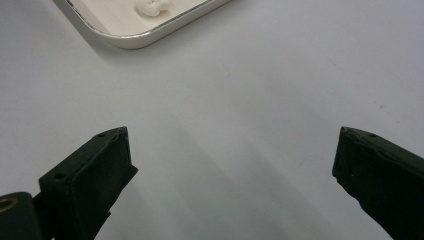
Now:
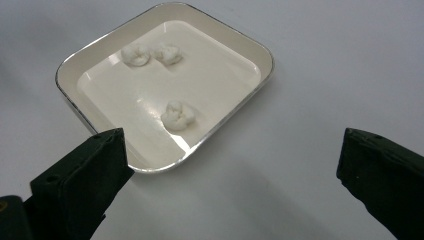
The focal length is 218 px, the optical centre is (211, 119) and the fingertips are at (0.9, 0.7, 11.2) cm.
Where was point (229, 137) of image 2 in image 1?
[199, 32]
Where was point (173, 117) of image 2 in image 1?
[147, 0]
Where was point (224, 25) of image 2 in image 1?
out of view
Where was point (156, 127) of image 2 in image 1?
[128, 10]
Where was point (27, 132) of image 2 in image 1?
out of view
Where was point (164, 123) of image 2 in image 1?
[136, 4]
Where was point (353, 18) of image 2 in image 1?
out of view
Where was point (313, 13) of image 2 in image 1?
out of view
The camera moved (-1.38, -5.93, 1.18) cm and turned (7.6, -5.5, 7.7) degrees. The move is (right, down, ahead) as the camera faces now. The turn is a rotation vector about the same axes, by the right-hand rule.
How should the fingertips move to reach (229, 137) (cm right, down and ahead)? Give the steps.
Match in image 1: (199, 32)
Lens distortion: small
Corrected for the turn = (199, 32) rotated by (-7.6, 5.5, -7.7) degrees = (211, 65)
Shift in y = 65 - 137 = -72 px
Pixels from centre = 65 - 119 = -54 px
Depth = (focal length × move down - pixels from centre × move ahead) / shift = (218 × (-5.93) - (-54) × 1.18) / (-72) = (-1292.74 - (-63.72)) / (-72) = -1229.02 / (-72) = 17.1 cm
Right of the camera = (x - centre x) × depth / focal length = (229 - 211) × 17.1 / 218 = 1.4 cm
Down from the camera = (y - centre y) × depth / focal length = (137 - 119) × 17.1 / 218 = 1.4 cm
Offset = (right, down, depth) - fingertips = (1.4, 1.4, 17.1) - (0.9, 0.7, 11.2) = (0.5, 0.7, 5.9) cm
Would closing now pinch that exact spot? no
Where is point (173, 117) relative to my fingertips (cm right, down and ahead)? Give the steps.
Match in image 1: (147, 0)
Lens distortion: small
Corrected for the turn = (147, 0) rotated by (-7.6, 5.5, -7.7) degrees = (160, 45)
Shift in y = 45 - 117 = -72 px
Pixels from centre = 45 - 119 = -74 px
Depth = (focal length × move down - pixels from centre × move ahead) / shift = (218 × (-5.93) - (-74) × 1.18) / (-72) = (-1292.74 - (-87.32)) / (-72) = -1205.42 / (-72) = 16.7 cm
Right of the camera = (x - centre x) × depth / focal length = (173 - 211) × 16.7 / 218 = -2.9 cm
Down from the camera = (y - centre y) × depth / focal length = (117 - 119) × 16.7 / 218 = -0.2 cm
Offset = (right, down, depth) - fingertips = (-2.9, -0.2, 16.7) - (0.9, 0.7, 11.2) = (-3.8, -0.9, 5.5) cm
Would closing now pinch that exact spot? no
